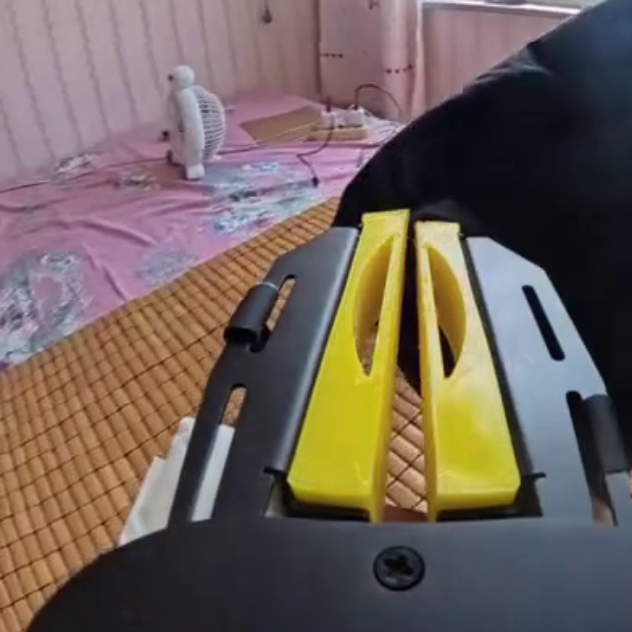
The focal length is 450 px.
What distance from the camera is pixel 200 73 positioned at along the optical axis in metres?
1.862

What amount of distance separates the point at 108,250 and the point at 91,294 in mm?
168

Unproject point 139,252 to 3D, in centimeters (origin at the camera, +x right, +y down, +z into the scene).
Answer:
(-36.9, -11.8, 92.2)

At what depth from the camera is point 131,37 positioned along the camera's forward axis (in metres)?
1.636

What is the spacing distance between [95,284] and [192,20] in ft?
4.945

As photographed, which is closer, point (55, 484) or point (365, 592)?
point (365, 592)

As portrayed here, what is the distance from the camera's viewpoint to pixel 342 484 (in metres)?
0.069

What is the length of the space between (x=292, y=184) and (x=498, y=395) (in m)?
1.040

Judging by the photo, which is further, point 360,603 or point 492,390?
point 492,390

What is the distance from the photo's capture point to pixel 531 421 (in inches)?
2.73

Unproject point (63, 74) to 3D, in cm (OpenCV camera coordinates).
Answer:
(-108.0, -89.2, 156.4)

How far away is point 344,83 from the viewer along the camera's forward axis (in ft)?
6.448

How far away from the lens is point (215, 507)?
0.068 meters

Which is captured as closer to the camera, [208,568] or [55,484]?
[208,568]

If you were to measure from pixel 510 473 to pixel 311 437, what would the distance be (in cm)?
3.2

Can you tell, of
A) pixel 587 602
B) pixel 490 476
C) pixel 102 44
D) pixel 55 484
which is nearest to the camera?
pixel 587 602

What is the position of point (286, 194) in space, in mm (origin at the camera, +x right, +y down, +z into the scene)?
(-74, -273, 1021)

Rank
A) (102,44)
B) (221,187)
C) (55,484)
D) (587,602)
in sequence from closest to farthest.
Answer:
(587,602), (55,484), (221,187), (102,44)

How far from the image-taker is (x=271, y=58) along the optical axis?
1987mm

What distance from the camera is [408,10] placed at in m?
1.563

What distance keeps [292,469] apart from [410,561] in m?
0.024

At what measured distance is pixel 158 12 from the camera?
5.383 feet
